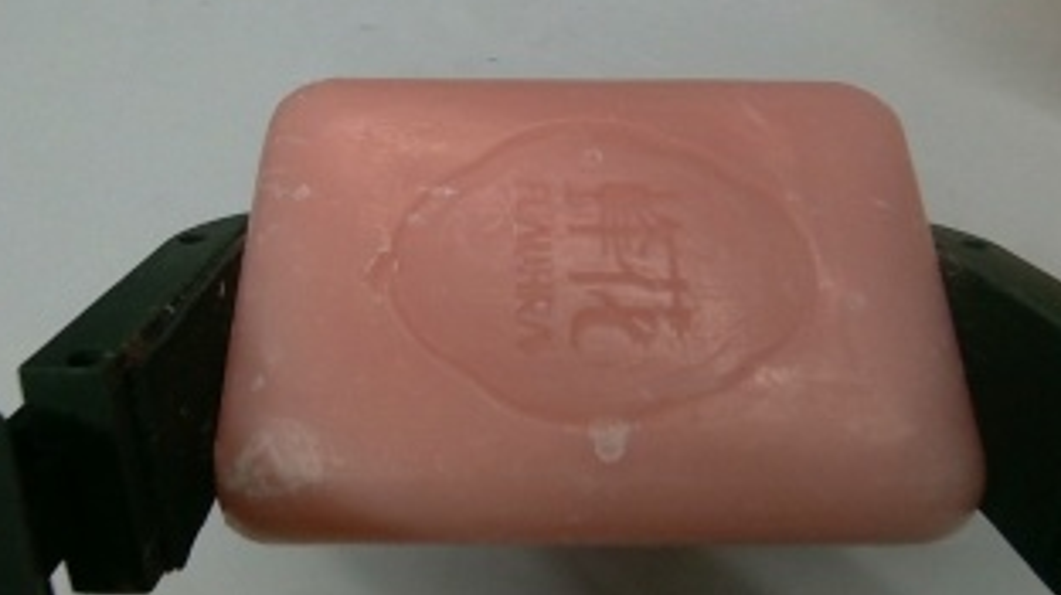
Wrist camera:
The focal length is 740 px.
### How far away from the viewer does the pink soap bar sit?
3.0 in

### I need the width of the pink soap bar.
2.0 in

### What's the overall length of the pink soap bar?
3.0 in

